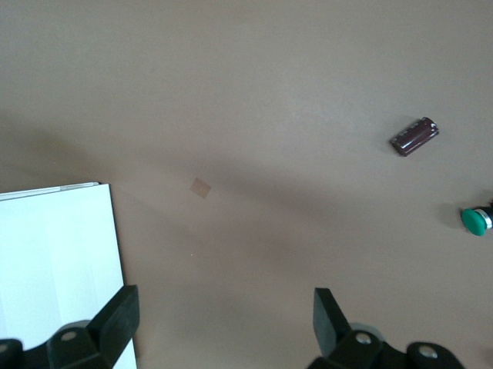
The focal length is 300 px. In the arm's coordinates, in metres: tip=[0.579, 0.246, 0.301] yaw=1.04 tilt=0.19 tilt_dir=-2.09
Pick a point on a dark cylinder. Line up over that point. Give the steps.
Dark cylinder: pixel (421, 131)
Spot straight below the gripper: (276, 200)
Offset right in the picture: about 0.194 m
Offset up in the picture: about 0.102 m
Picture right, in the arm's axes = (cos(yaw), sin(yaw)) = (cos(1.04), sin(1.04)) = (0.506, 0.862)
Picture up, in the arm's axes = (-sin(yaw), cos(yaw)) = (-0.862, 0.506)
Move = offset right * picture right + offset up * picture up = 0.194 * (0.506, 0.862) + 0.102 * (-0.862, 0.506) = (0.010, 0.219) m
Target = tip + move = (0.579, 0.246) + (0.010, 0.219) = (0.589, 0.465) m
Distance to move = sqrt(0.010^2 + 0.219^2) = 0.219 m
Lined up already (within 0.02 m)? 0.219 >= 0.02, so no
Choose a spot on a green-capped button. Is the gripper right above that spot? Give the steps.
Green-capped button: pixel (473, 221)
Spot straight below the gripper: (276, 200)
Offset right in the picture: about 0.267 m
Offset up in the picture: about -0.018 m
Picture right, in the arm's axes = (cos(yaw), sin(yaw)) = (cos(1.04), sin(1.04)) = (0.506, 0.862)
Picture up, in the arm's axes = (-sin(yaw), cos(yaw)) = (-0.862, 0.506)
Move = offset right * picture right + offset up * picture up = 0.267 * (0.506, 0.862) + (-0.018) * (-0.862, 0.506) = (0.151, 0.221) m
Target = tip + move = (0.579, 0.246) + (0.151, 0.221) = (0.730, 0.467) m
Distance to move = sqrt(0.151^2 + 0.221^2) = 0.268 m
Lined up (within 0.02 m)? 0.268 >= 0.02, so no
